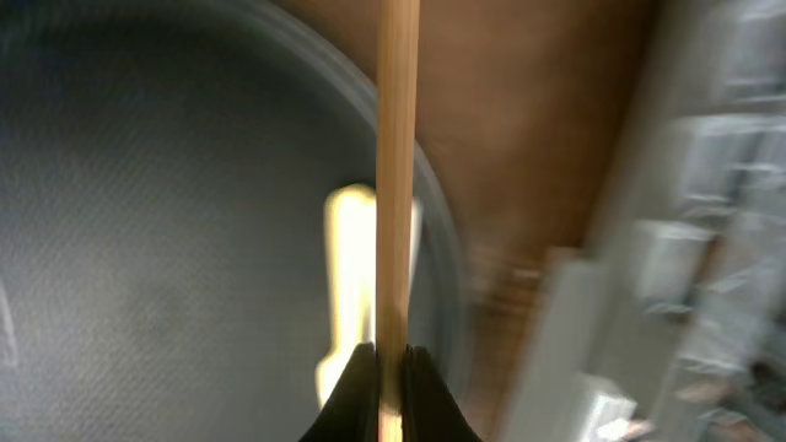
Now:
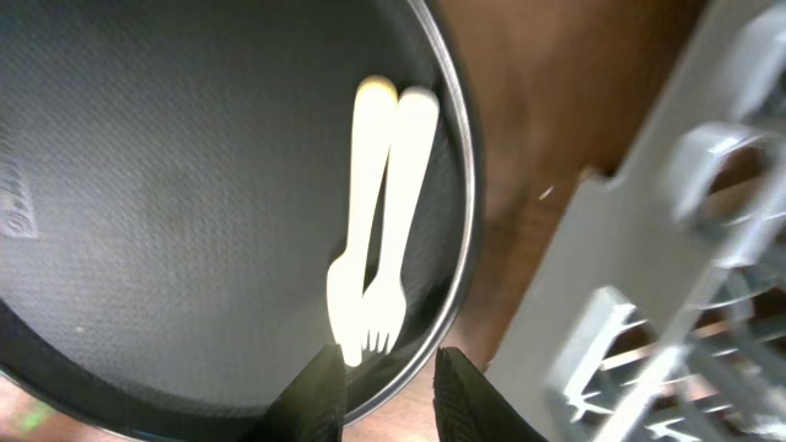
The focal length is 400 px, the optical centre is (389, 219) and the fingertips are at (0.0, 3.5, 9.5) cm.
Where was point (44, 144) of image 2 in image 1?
[27, 268]
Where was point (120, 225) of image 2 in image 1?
[106, 342]
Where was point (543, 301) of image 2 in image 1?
[542, 380]
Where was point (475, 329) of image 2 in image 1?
[476, 411]
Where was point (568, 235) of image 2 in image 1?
[556, 317]
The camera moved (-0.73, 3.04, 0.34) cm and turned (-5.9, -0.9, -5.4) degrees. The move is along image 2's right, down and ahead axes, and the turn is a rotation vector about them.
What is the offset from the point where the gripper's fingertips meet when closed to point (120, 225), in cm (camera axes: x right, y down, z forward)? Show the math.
Same point in image 1: (106, 342)
Lens distortion: small
Without the rotation = (106, 342) rotated by (5.9, 0.9, 5.4) degrees = (113, 271)
Parallax in y = 271 − 225 = 46 px
Pixels from centre = 271 − 219 = 52 px
Depth = (focal length × move down − pixels from centre × move ahead) ÷ parallax = (400 × 3.04 − 52 × 0.34) ÷ 46 = (1216 − 17.68) ÷ 46 = 1198.32 ÷ 46 = 26.1 cm
Right of the camera = (x − centre x) × depth ÷ focal length = (120 − 389) × 26.1 ÷ 400 = -17.6 cm
Down from the camera = (y − centre y) × depth ÷ focal length = (225 − 219) × 26.1 ÷ 400 = 0.4 cm
Offset = (right, down, depth) − fingertips = (-17.6, 0.4, 26.1) − (0.0, 3.5, 9.5) = (-17.6, -3.1, 16.6) cm
Between the fingers? no
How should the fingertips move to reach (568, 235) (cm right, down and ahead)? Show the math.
Same point in image 1: (556, 317)
Lens distortion: small
Without the rotation = (556, 317) rotated by (5.9, 0.9, 5.4) degrees = (552, 290)
Parallax in y = 290 − 235 = 55 px
Pixels from centre = 290 − 219 = 71 px
Depth = (focal length × move down − pixels from centre × move ahead) ÷ parallax = (400 × 3.04 − 71 × 0.34) ÷ 55 = (1216 − 24.14) ÷ 55 = 1191.86 ÷ 55 = 21.7 cm
Right of the camera = (x − centre x) × depth ÷ focal length = (568 − 389) × 21.7 ÷ 400 = 9.7 cm
Down from the camera = (y − centre y) × depth ÷ focal length = (235 − 219) × 21.7 ÷ 400 = 0.9 cm
Offset = (right, down, depth) − fingertips = (9.7, 0.9, 21.7) − (0.0, 3.5, 9.5) = (9.7, -2.6, 12.2) cm
Between the fingers? no
